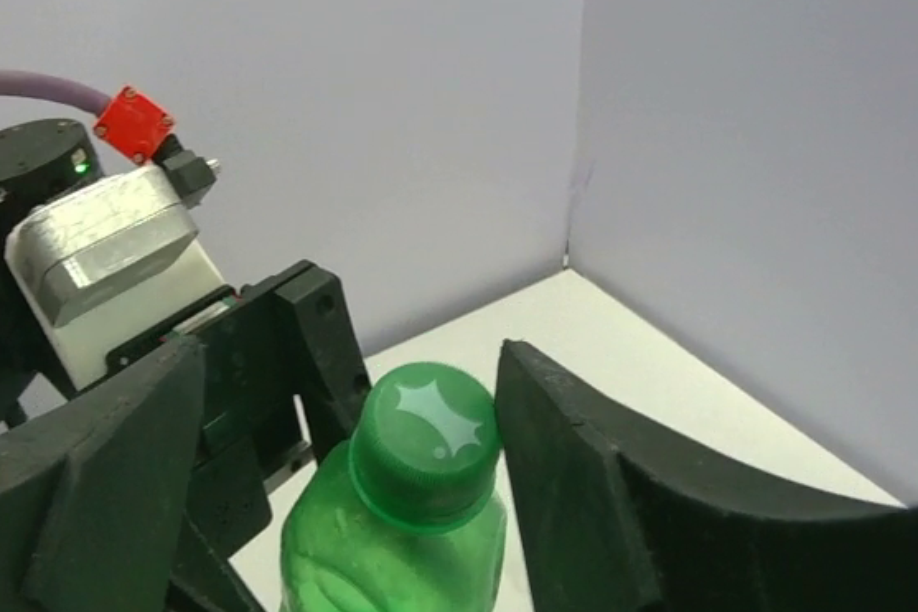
> Is the green cap located at column 422, row 447 farther than 0.011 m from the gripper's fingertips by straight-line distance? Return JSON.
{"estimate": true}
> In the frame, are the gripper jaws left or right of the green bottle? Return JSON.
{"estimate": "left"}
